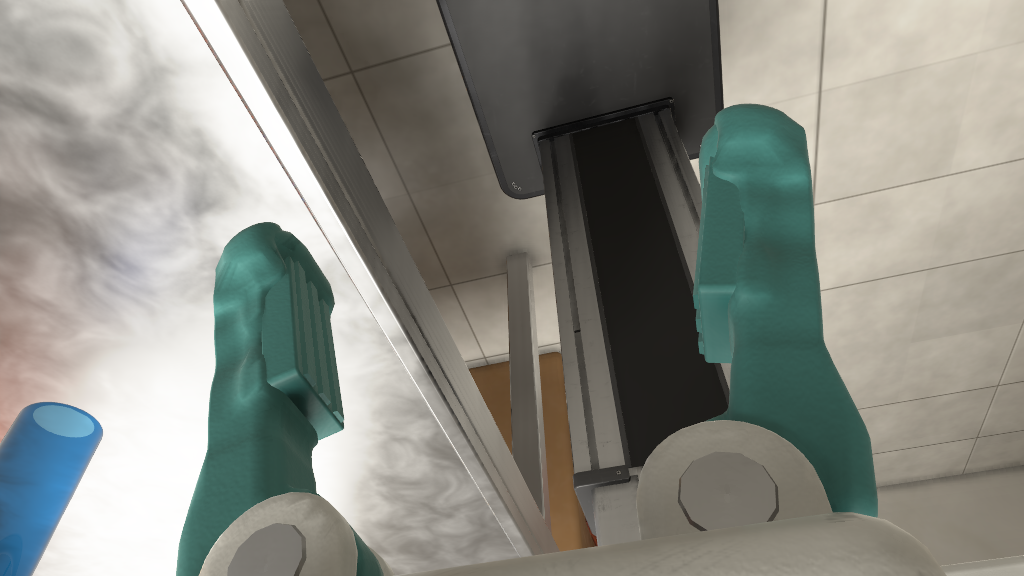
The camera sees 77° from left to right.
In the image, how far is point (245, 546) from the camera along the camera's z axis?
0.241 feet

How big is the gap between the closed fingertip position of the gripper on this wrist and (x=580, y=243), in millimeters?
761

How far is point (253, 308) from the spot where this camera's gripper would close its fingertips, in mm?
47

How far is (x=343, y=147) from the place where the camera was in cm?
46.8

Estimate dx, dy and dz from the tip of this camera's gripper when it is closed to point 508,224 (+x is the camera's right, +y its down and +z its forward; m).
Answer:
(-0.006, -0.137, 1.420)

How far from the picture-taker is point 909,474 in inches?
94.07

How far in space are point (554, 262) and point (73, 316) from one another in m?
0.537

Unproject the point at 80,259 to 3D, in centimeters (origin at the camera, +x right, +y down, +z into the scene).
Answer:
(-32.3, -2.1, 48.3)

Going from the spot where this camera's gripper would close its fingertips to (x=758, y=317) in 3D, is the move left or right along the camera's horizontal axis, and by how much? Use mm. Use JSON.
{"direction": "right", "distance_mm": 33}

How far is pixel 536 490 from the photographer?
3.712 feet

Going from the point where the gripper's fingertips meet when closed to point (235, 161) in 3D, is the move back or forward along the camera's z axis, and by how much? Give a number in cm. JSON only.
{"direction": "forward", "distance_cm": 30.7}

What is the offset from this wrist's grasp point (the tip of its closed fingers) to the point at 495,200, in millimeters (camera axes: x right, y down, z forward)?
(-36, -188, 1371)

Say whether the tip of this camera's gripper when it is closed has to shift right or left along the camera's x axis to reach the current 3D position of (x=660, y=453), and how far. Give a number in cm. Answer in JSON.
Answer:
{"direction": "right", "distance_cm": 1.8}

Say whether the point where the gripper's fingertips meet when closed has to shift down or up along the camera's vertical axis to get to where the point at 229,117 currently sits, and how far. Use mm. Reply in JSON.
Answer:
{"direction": "up", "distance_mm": 93}

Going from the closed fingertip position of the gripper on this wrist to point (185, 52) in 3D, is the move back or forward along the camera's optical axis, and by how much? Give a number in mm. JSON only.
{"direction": "forward", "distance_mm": 256}

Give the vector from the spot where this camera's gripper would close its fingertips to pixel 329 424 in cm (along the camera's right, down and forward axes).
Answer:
(-2.7, 3.6, -2.0)

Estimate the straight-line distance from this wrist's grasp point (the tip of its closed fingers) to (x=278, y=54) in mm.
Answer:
333

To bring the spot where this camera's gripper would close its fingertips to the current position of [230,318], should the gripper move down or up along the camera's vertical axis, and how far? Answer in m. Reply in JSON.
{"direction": "down", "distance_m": 0.019}

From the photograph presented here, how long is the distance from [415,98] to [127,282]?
35.60 inches

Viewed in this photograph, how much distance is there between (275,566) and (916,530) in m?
2.801
